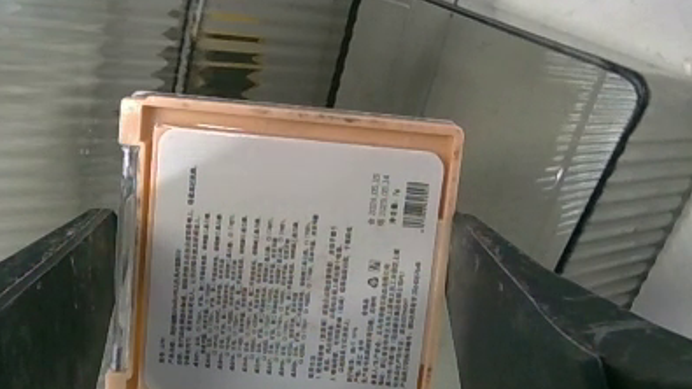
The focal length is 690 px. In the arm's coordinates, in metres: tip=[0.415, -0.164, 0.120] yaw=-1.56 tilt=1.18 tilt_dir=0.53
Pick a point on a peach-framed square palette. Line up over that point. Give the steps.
Peach-framed square palette: pixel (284, 277)
Spot straight below the gripper: (280, 227)
Offset right in the picture ≈ 0.012 m
Offset up in the picture ≈ -0.009 m
Picture right, in the arm's axes = (cos(yaw), sin(yaw)) = (cos(-1.56), sin(-1.56)) = (0.011, -1.000)
Picture up, in the arm's axes = (-sin(yaw), cos(yaw)) = (1.000, 0.011)
Move = offset right × picture right + offset up × picture up = 0.012 × (0.011, -1.000) + (-0.009) × (1.000, 0.011) = (-0.009, -0.012) m
New position = tip + move = (0.415, -0.164) + (-0.009, -0.012) = (0.406, -0.176) m
Length of the move = √((-0.009)² + (-0.012)²) = 0.015 m
Lined up already (within 0.02 m)? 0.015 < 0.02, so yes
